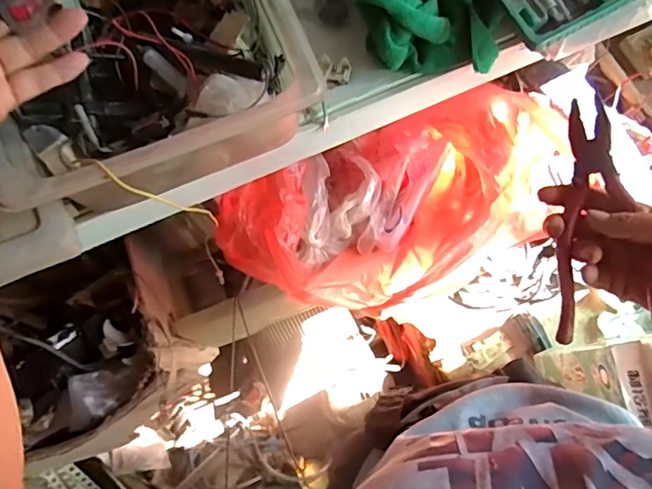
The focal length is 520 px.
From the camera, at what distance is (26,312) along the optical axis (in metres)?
0.82

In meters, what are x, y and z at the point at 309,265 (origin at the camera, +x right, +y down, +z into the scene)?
(-0.018, 0.026, 0.658)

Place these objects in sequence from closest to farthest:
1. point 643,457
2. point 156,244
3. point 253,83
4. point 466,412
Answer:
point 643,457 → point 466,412 → point 253,83 → point 156,244

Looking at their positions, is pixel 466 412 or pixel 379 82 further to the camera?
pixel 379 82

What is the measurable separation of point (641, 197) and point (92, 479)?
1.29 m

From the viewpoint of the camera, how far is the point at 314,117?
513 millimetres

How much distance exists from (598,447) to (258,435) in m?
1.16

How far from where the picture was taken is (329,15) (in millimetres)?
526

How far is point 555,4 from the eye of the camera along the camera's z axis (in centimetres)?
44.1

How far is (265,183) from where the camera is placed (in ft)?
2.04

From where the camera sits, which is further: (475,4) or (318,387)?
(318,387)

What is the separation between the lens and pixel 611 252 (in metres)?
0.38

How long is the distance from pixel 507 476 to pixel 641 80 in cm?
89.7

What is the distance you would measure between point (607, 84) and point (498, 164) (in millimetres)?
407

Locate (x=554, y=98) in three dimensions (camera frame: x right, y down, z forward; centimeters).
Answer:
(35.0, -22.3, 74.9)

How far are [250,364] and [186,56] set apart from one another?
3.152ft

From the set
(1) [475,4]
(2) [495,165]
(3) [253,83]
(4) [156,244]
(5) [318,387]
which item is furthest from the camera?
(5) [318,387]

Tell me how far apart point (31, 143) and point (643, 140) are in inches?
31.49

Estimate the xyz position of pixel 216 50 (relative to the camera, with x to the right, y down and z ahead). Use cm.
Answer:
(-9.9, -18.1, 49.1)

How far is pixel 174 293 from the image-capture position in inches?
30.77

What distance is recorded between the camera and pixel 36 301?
0.84m

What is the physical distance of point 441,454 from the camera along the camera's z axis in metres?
0.30

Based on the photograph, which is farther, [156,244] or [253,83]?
[156,244]
